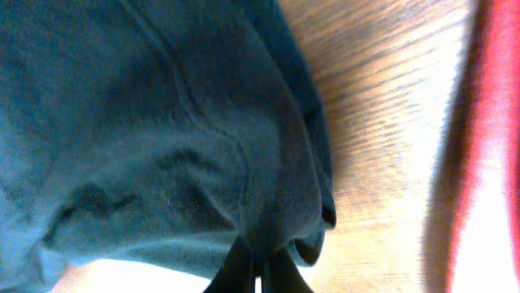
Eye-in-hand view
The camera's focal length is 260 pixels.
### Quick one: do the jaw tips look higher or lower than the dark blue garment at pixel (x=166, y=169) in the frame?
Lower

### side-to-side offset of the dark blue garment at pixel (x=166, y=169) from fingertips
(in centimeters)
Left: 3.7 cm

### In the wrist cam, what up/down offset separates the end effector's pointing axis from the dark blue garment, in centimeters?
Up: 1.7 cm

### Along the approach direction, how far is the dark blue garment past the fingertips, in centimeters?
About 2.3 cm

